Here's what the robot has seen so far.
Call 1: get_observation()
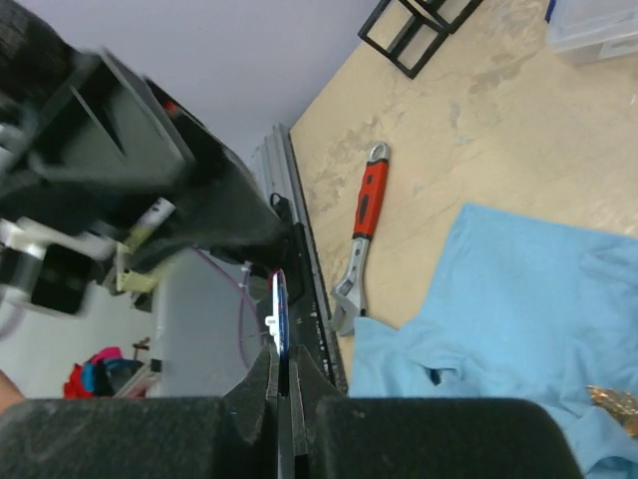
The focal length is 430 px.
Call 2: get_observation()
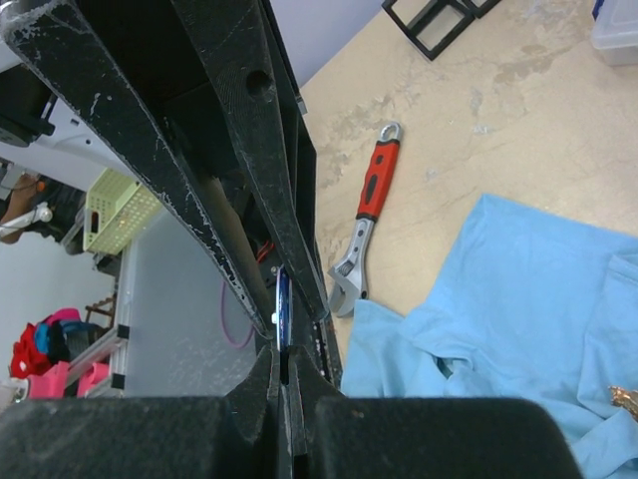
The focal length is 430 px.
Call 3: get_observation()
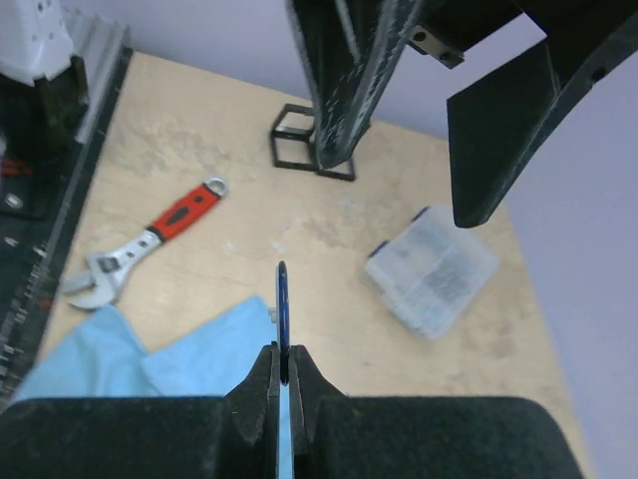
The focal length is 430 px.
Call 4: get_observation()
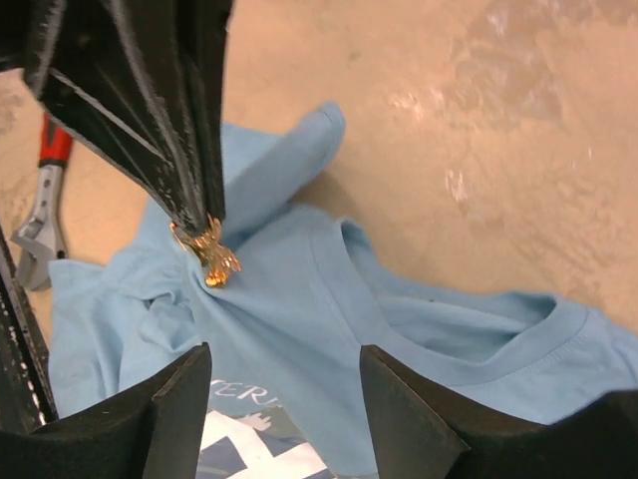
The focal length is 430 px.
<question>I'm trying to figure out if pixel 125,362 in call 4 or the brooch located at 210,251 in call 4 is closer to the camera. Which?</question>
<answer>the brooch located at 210,251 in call 4</answer>
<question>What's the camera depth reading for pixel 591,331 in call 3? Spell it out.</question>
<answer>sixty-five centimetres</answer>
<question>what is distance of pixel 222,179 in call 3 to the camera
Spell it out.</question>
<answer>sixty-two centimetres</answer>
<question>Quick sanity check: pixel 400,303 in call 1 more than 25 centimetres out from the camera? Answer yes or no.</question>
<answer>yes</answer>
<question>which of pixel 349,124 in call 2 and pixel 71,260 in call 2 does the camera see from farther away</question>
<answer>pixel 71,260 in call 2</answer>
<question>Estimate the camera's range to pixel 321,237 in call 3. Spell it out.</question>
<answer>sixty-three centimetres</answer>
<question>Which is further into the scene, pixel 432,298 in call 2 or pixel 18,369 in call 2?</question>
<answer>pixel 18,369 in call 2</answer>
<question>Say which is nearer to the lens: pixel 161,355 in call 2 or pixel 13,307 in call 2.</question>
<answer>pixel 161,355 in call 2</answer>
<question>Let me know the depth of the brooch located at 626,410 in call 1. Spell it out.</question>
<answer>twenty-eight centimetres</answer>
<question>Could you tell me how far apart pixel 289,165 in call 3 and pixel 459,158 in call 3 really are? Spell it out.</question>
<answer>forty-eight centimetres</answer>
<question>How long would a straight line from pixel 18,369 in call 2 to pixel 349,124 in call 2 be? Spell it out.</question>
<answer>one hundred twenty-one centimetres</answer>
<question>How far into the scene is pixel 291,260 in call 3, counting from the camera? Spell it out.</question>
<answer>fifty-nine centimetres</answer>
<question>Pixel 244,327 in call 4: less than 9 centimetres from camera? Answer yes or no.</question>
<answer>no</answer>
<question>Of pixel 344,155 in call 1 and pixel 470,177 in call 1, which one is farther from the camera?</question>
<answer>pixel 344,155 in call 1</answer>
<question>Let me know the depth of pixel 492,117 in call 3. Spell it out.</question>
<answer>twenty centimetres</answer>
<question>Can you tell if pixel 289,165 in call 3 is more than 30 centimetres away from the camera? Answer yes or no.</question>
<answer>yes</answer>
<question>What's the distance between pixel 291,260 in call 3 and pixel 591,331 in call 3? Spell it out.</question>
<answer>forty-five centimetres</answer>
